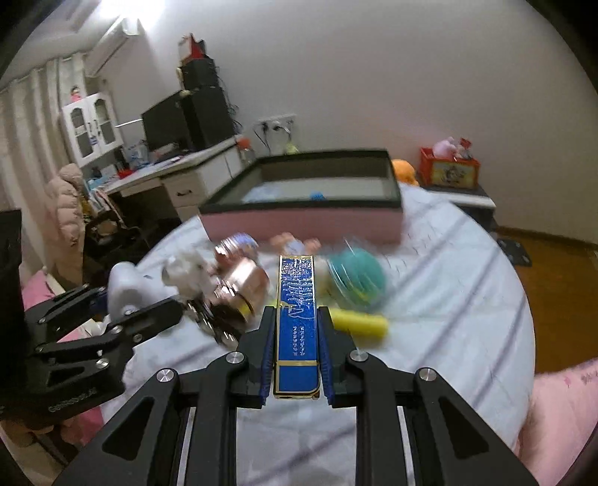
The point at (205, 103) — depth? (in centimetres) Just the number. 103.9
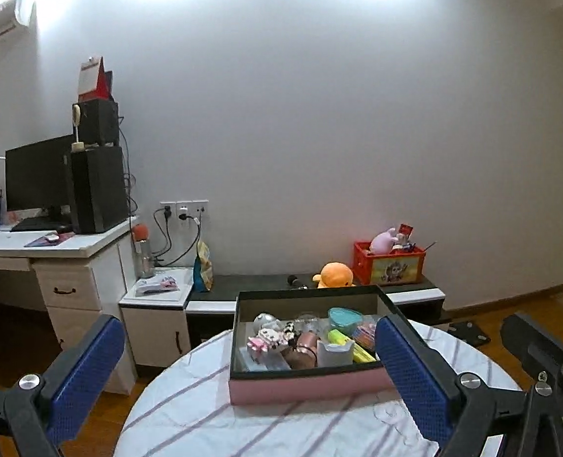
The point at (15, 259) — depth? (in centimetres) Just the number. 89.1
